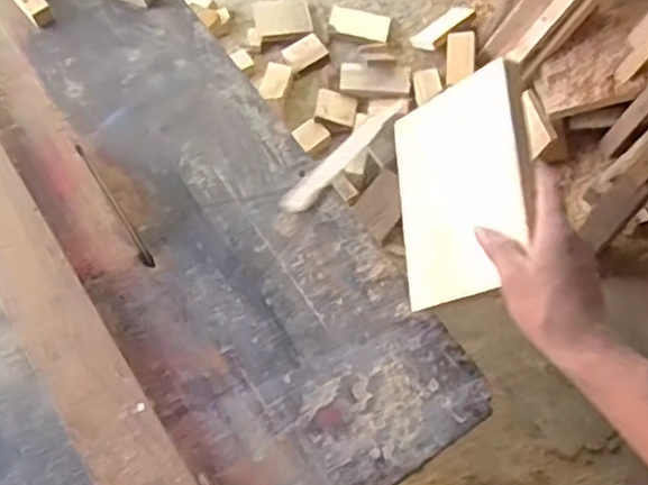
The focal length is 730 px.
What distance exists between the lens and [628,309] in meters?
1.73

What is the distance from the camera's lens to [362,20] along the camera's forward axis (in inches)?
78.62

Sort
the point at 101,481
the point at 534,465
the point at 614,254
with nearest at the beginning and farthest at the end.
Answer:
the point at 101,481 → the point at 534,465 → the point at 614,254

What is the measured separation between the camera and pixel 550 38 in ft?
5.62

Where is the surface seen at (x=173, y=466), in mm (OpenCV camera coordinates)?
(-131, 195, 631)

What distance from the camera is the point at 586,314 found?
20.45 inches

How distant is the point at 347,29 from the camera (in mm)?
1989

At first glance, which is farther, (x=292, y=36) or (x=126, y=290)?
(x=292, y=36)

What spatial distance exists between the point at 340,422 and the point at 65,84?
489mm

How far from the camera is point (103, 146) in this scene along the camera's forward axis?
0.78 meters

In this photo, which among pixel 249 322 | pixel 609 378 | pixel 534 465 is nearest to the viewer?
pixel 609 378

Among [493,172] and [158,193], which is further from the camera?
[158,193]

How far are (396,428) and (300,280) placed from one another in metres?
0.17

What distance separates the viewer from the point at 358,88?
191.2cm

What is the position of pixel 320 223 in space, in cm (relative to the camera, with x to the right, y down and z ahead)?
(-0.4, -1.9, 73.4)

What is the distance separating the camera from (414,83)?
6.277 feet

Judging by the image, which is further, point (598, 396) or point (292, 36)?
point (292, 36)

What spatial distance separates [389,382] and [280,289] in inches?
5.38

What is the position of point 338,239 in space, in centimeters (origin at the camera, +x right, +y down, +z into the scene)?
(1.4, -0.3, 72.6)

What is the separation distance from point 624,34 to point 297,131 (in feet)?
2.61

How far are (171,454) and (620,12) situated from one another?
151.6 centimetres

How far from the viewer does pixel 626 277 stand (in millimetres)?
1741

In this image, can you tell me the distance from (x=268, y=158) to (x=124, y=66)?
0.694ft
